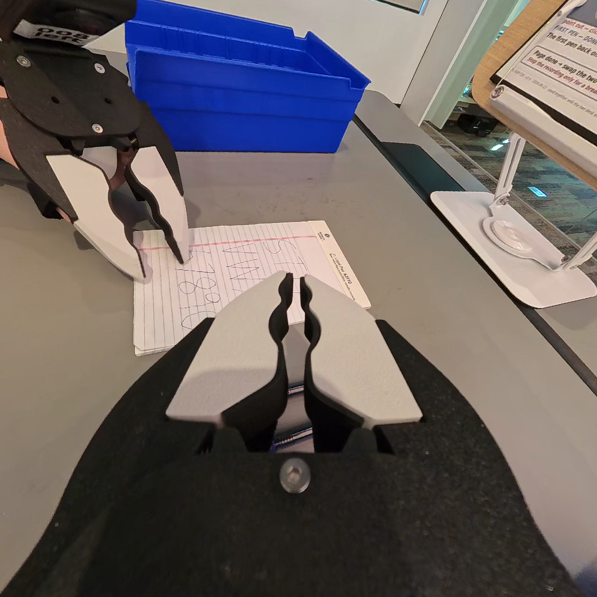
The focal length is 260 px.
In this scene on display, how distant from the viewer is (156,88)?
0.269m

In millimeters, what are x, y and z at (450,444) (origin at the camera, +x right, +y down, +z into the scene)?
(34, 33, 58)

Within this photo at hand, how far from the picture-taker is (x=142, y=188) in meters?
0.201

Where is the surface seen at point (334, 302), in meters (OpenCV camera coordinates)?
(0.014, 0.002, 0.103)

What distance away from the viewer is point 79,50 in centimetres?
16.8

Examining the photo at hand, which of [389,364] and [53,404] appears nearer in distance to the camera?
[389,364]

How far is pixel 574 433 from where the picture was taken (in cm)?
22.6

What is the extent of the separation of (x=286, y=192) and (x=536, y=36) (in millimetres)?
316

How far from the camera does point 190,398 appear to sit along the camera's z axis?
0.066 metres

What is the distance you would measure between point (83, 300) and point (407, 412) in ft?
0.777

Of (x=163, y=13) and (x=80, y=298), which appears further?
(x=163, y=13)

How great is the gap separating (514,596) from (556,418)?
0.284m

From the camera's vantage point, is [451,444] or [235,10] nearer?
[451,444]

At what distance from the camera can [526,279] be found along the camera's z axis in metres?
0.334

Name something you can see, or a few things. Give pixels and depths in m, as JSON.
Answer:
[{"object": "notepad", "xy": [255, 255], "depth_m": 0.261}, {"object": "white stand", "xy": [507, 255], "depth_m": 0.355}, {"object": "blue plastic bin", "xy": [242, 100], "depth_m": 0.308}]

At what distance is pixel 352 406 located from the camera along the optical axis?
6.5 cm

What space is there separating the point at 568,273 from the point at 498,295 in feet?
0.504

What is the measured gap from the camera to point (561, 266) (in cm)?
34.5
